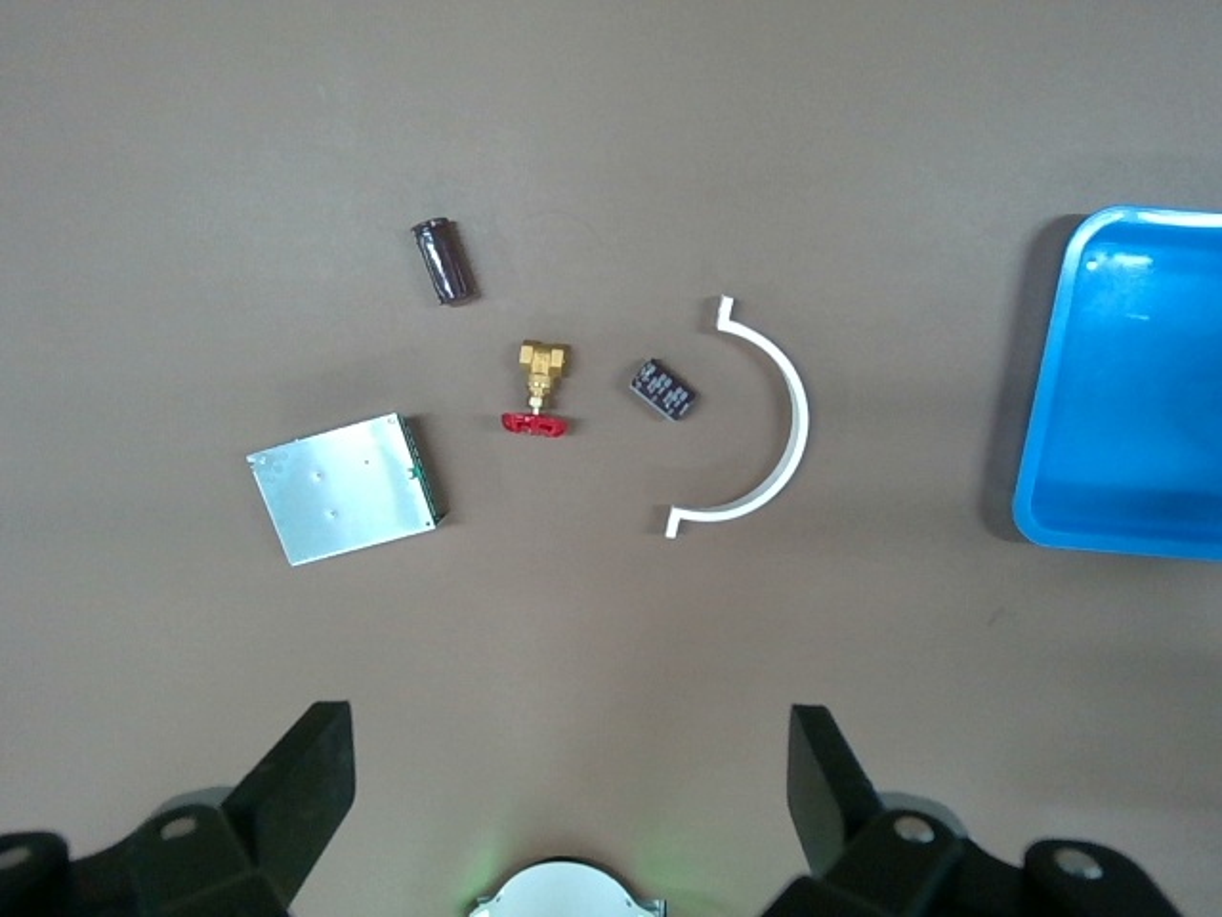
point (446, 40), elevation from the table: 0 mm
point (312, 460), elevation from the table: 37 mm
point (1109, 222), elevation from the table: 31 mm
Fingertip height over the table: 458 mm
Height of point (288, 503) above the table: 37 mm
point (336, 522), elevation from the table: 37 mm
